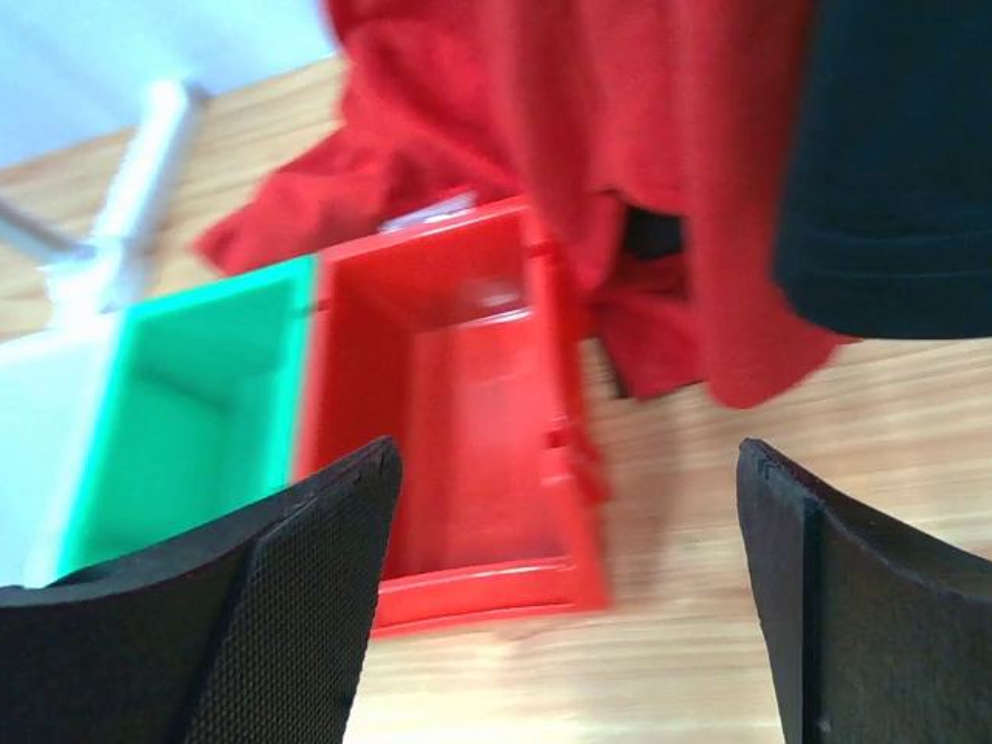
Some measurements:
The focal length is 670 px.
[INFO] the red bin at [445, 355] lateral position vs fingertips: left: 3.1 inches
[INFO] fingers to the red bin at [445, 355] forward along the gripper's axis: 6.5 inches
